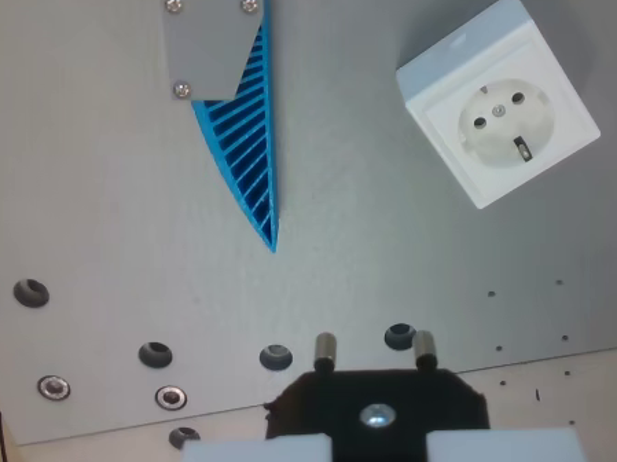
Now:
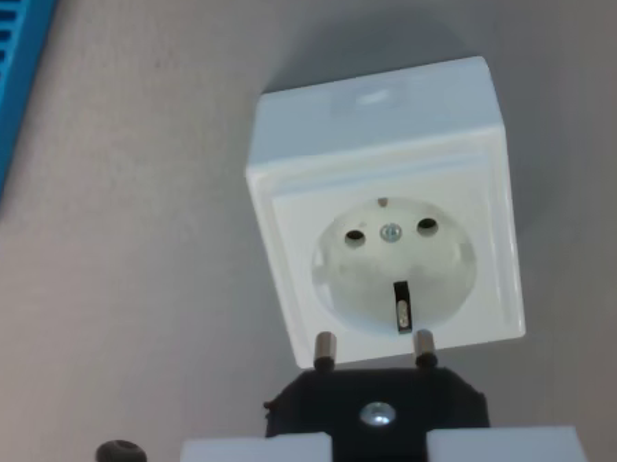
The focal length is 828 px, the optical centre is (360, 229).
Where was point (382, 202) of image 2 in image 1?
[484, 90]
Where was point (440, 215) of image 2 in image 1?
[520, 84]
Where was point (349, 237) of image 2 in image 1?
[476, 123]
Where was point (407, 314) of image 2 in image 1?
[526, 150]
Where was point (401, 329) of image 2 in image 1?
[525, 158]
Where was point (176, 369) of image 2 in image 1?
[410, 261]
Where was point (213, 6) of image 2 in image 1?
[352, 32]
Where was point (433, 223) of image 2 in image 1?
[521, 95]
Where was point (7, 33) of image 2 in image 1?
[262, 88]
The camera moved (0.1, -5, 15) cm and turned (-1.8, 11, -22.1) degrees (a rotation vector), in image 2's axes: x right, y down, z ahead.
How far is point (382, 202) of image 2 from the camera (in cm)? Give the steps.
Match in image 1: (484, 90)
Lens distortion: small
Corrected for the turn = (484, 90) rotated by (1.8, -11, 22.1) degrees = (376, 92)
Parallax in y = 92 - 202 = -110 px
Pixels from centre = 92 - 229 = -137 px
Depth = (focal length * move down - pixels from centre * move ahead) / parallax = (828 * (-5) - (-137) * 15) / (-110) = (-4140 - (-2055)) / (-110) = -2085 / (-110) = 19.0 cm
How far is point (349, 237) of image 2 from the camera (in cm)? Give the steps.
Match in image 1: (476, 123)
Lens distortion: small
Corrected for the turn = (476, 123) rotated by (1.8, -11, 22.1) degrees = (356, 119)
Parallax in y = 119 - 237 = -118 px
Pixels from centre = 119 - 229 = -110 px
Depth = (focal length * move down - pixels from centre * move ahead) / parallax = (828 * (-5) - (-110) * 15) / (-118) = (-4140 - (-1650)) / (-118) = -2490 / (-118) = 21.1 cm
